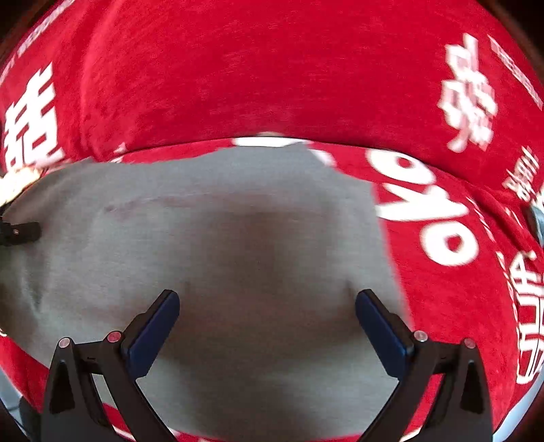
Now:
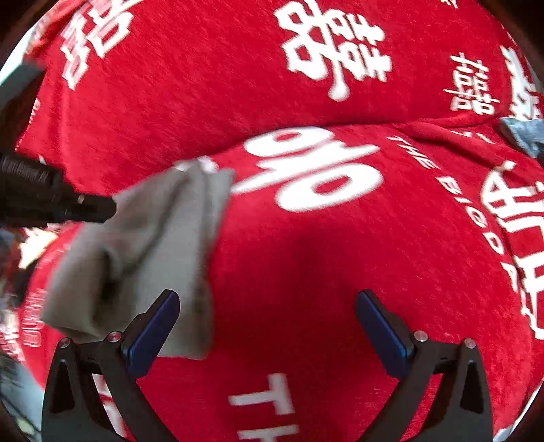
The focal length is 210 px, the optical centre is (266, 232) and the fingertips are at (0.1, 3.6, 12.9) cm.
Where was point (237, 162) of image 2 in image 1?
[359, 170]
